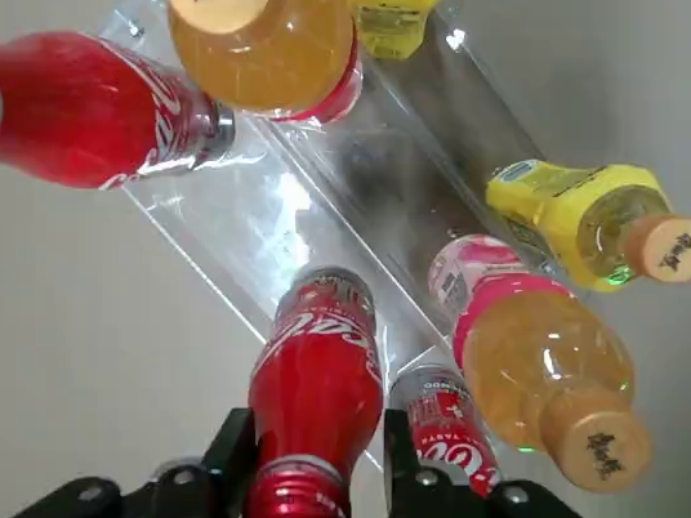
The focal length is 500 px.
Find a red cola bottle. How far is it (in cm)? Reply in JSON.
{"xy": [71, 108], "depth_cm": 13.7}
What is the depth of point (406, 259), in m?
0.44
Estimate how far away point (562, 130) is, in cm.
41.0
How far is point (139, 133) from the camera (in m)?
0.16
